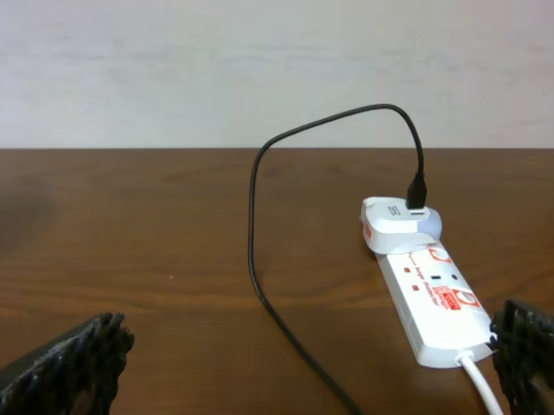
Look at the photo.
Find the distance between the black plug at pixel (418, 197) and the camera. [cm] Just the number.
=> 34.0
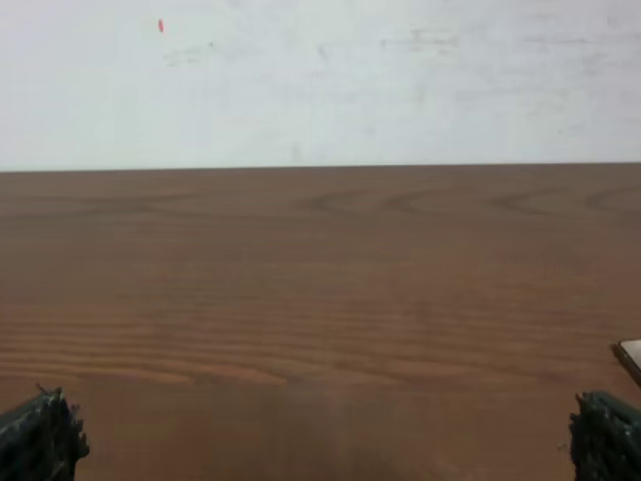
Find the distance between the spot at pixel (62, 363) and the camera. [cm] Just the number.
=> 33.7
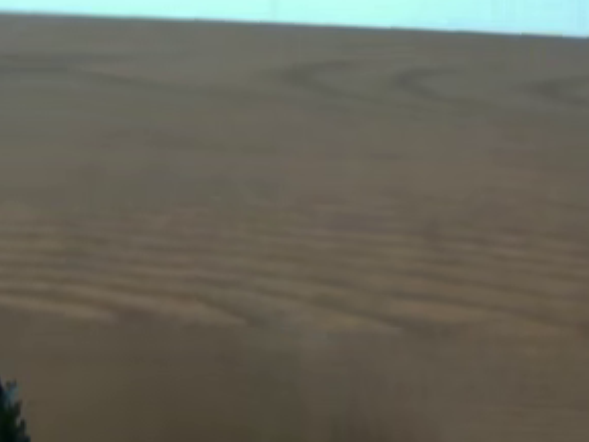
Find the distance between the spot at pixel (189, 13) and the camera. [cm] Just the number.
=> 58.5
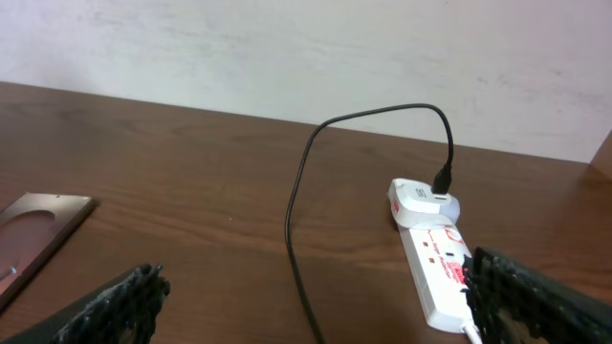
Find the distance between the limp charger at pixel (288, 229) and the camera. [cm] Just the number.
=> 35.1
